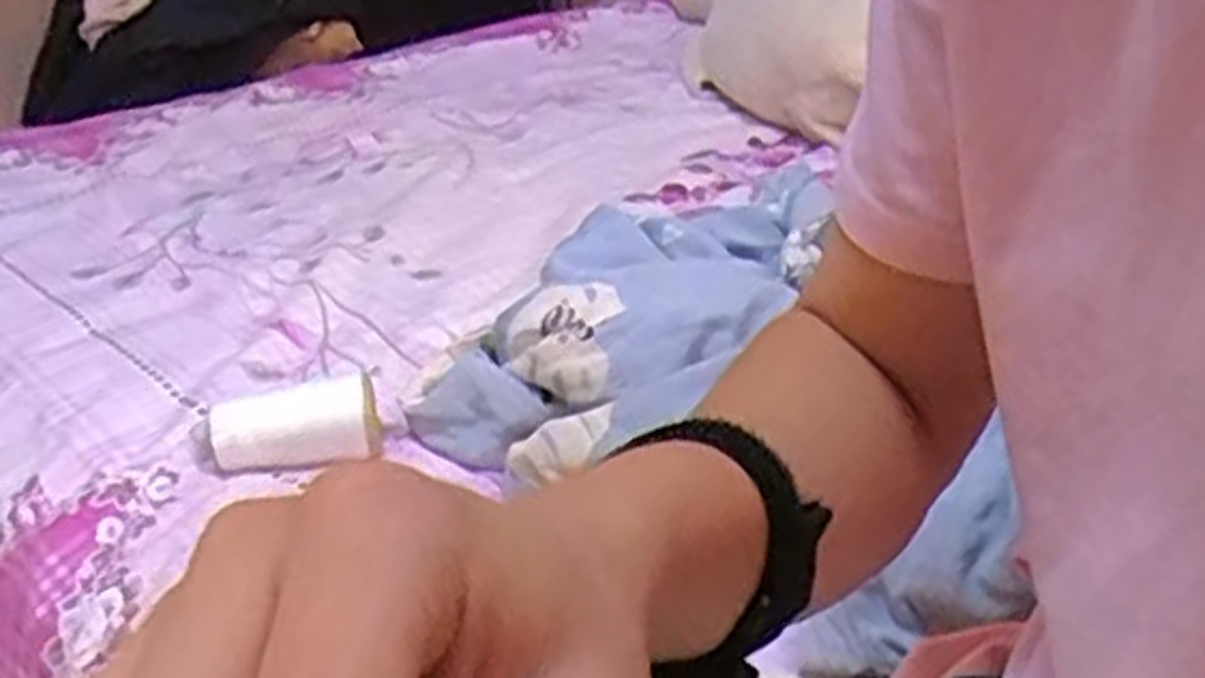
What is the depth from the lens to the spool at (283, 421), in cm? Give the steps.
Opposite edges: (208, 444), (377, 411)
Actual span across the line of sight ~ 11.8 cm
Span in pixels = sqrt((377 - 208)**2 + (444 - 411)**2) = 172 px
Focal length ~ 1200 px
Depth = focal length * actual span / span in pixels = 1200 * 11.8 / 172 = 82.3 cm
